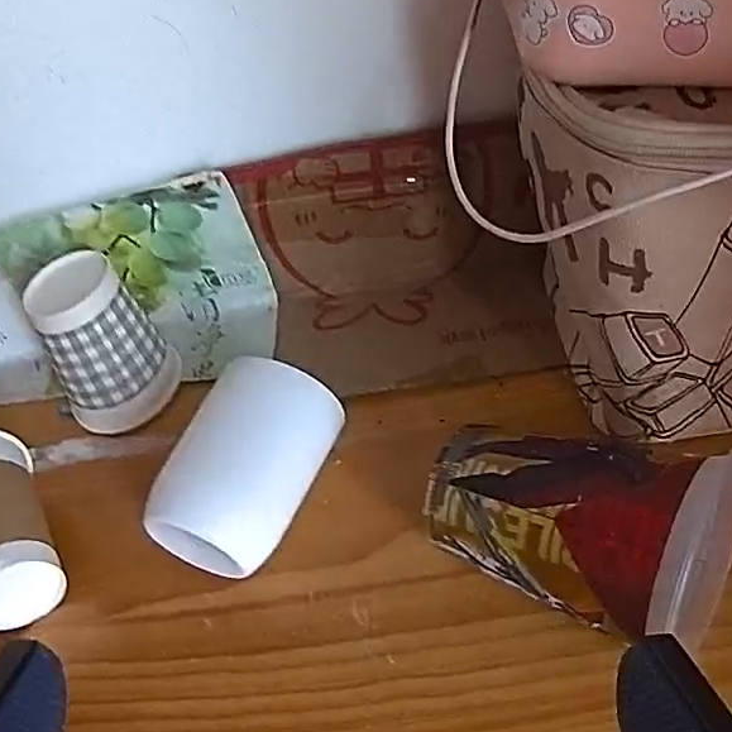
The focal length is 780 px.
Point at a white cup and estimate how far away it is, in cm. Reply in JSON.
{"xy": [252, 455], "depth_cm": 33.1}
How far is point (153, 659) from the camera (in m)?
0.34
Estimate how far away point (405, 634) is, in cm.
31.8
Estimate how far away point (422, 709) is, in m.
0.29
